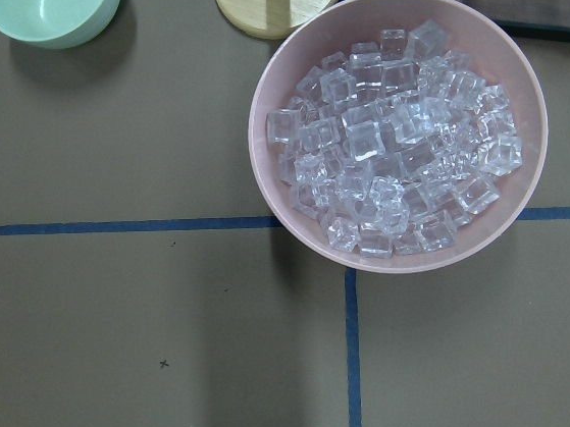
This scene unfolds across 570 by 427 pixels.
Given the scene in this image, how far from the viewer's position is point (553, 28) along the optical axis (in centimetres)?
41.5

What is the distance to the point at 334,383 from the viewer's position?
0.399 m

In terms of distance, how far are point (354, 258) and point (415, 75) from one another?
0.489 feet

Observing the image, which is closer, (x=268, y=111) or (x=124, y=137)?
(x=268, y=111)

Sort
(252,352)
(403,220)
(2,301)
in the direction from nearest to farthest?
(403,220), (252,352), (2,301)

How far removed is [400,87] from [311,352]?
0.230 meters

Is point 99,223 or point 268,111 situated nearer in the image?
point 268,111

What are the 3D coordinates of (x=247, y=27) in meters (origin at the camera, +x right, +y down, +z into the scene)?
(-0.036, -0.176, 0.446)

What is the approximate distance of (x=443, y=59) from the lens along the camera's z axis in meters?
0.361

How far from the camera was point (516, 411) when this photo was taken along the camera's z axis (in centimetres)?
38.2

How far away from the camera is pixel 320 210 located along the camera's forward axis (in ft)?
1.201

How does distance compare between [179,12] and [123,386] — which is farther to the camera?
[179,12]

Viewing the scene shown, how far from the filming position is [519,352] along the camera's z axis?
388 mm

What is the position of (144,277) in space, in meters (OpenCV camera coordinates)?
(-0.129, 0.059, 0.429)

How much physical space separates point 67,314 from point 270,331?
0.624ft

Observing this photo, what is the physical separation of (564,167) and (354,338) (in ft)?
0.756

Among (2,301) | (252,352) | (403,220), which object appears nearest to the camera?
(403,220)

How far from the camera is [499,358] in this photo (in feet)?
1.278

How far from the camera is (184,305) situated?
16.62 inches

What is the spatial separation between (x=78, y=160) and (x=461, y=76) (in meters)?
0.349

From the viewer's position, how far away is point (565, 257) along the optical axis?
39.6 centimetres

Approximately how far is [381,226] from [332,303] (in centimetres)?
9.2

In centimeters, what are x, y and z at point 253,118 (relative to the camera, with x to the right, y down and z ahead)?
(-2.3, -6.8, 34.0)
